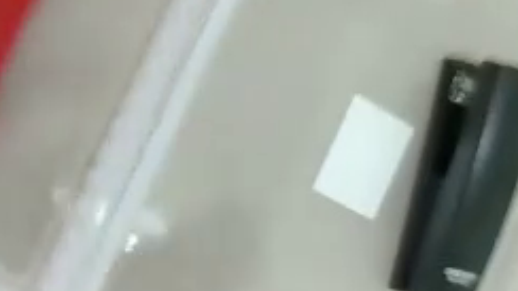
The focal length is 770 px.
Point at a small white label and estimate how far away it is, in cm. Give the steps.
Location: (366, 153)
Endpoints: (340, 205), (387, 110)
Span in the image = sqrt((387 - 340)**2 + (205 - 110)**2) = 106 px
Real span ~ 5.2 cm
Distance = focal length * real span / span in the image = 770 * 5.2 / 106 = 37.8 cm
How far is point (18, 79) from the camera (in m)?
0.336
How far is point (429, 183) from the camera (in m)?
0.361
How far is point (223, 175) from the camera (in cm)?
35.4
